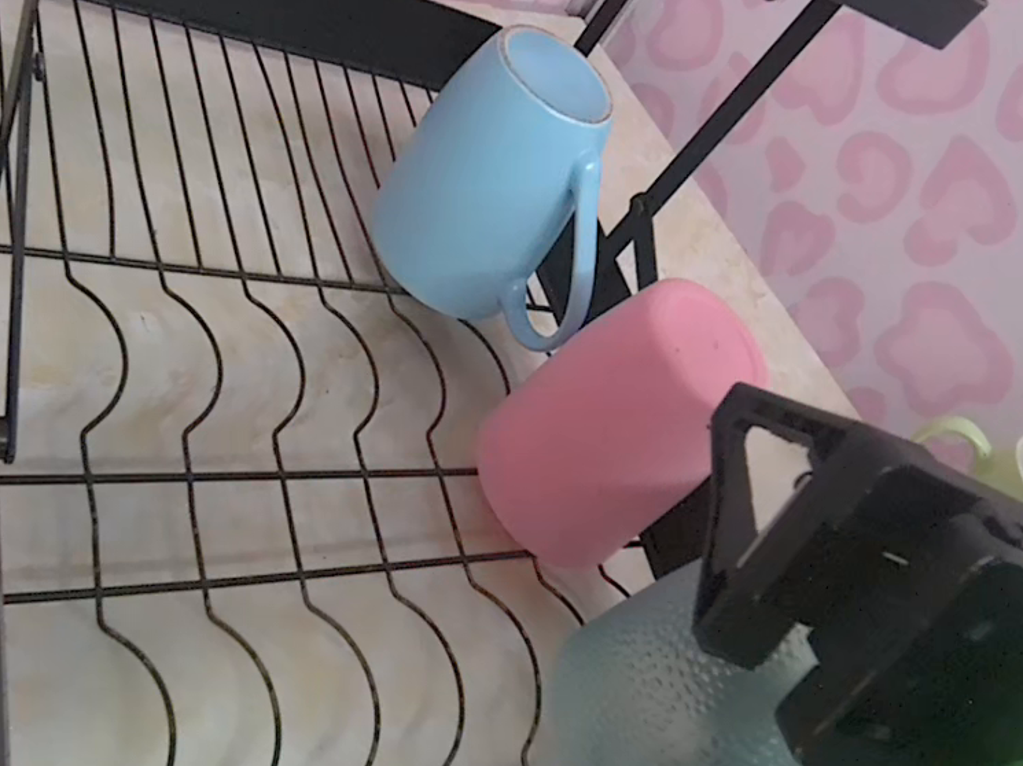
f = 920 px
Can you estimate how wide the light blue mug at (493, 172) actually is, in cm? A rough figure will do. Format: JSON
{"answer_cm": 9}

